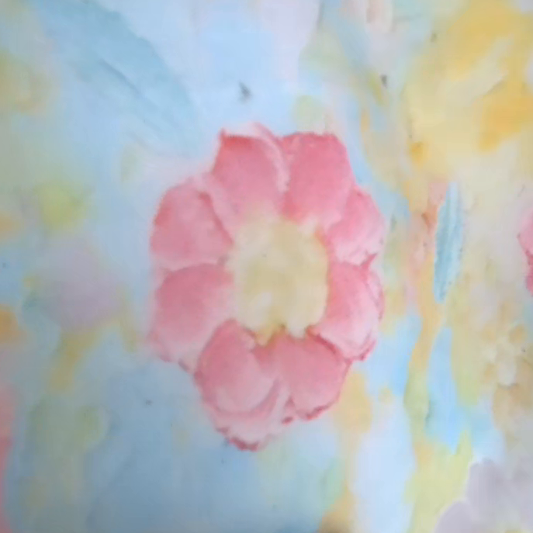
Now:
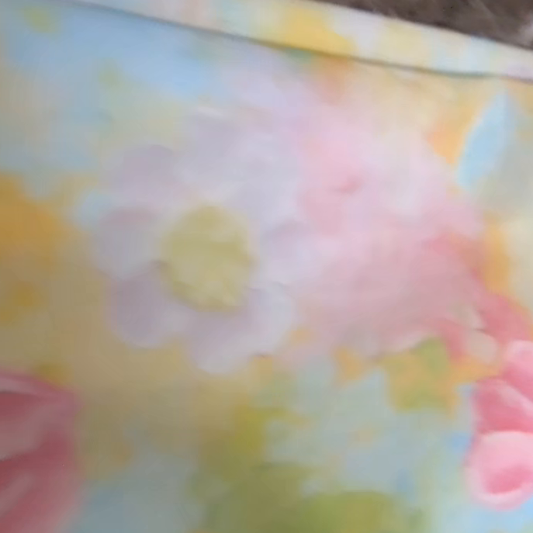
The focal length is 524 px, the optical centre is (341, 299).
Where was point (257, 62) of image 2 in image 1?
out of view
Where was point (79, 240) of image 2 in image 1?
out of view
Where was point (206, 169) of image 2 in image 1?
out of view
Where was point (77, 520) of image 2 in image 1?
out of view
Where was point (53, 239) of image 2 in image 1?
out of view
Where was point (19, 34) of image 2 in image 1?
out of view
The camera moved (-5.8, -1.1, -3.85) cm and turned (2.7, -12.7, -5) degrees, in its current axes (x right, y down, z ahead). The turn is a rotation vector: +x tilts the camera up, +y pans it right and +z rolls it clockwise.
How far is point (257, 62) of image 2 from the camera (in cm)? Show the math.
Same point in image 1: out of view, so can't triangulate
Depth by eye ≈ 12.1 cm
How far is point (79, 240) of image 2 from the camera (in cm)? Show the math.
Same point in image 1: out of view, so can't triangulate
Depth by eye ≈ 10.3 cm
